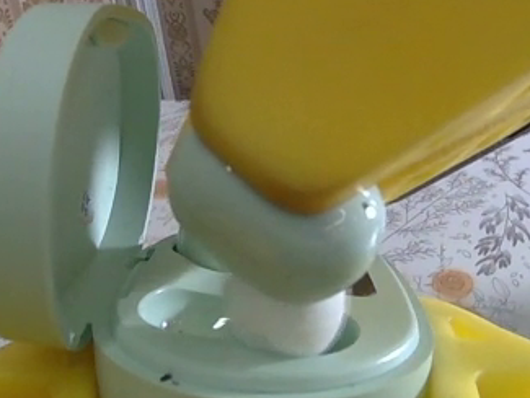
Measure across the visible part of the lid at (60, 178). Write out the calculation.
Real size ≈ 3.5 cm
Edge pixels: (40, 342), (82, 6)
Size in the image = sqrt((82 - 40)^2 + (342 - 6)^2) = 339 px
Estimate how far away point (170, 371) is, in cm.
6.0
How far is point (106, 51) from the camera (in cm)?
9.0
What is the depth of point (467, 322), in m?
0.079
